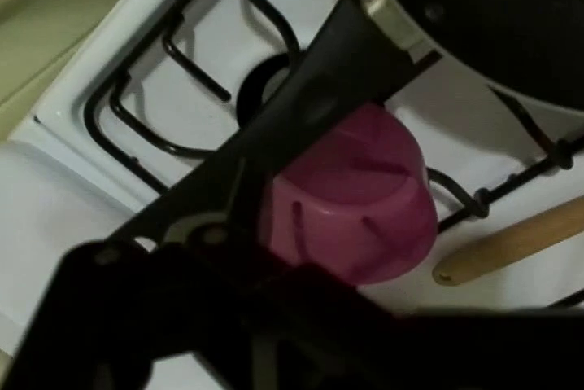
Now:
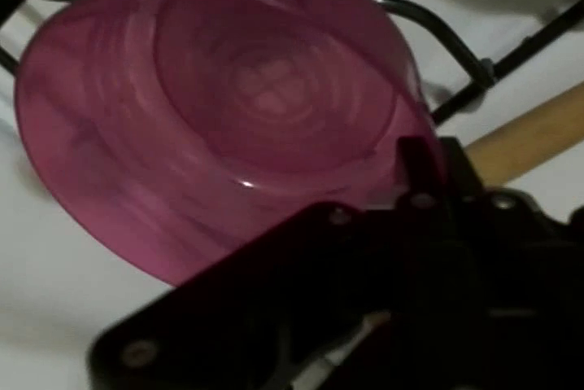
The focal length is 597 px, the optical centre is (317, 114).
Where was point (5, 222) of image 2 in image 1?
hidden
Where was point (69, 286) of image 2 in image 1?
hidden
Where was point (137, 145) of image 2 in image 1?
hidden
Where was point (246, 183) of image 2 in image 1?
hidden
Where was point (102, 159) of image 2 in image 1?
hidden
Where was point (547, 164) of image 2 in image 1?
[526, 256]
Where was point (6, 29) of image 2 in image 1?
[142, 156]
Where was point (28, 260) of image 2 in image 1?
hidden
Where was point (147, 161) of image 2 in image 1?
hidden
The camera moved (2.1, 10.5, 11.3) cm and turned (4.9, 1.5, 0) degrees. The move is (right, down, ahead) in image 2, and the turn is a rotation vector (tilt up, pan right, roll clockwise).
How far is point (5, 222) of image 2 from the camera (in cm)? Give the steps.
In image 1: hidden, so can't triangulate
Depth by eye ≈ 31.1 cm
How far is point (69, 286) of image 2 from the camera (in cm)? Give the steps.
In image 1: hidden, so can't triangulate
Depth by eye ≈ 32.0 cm
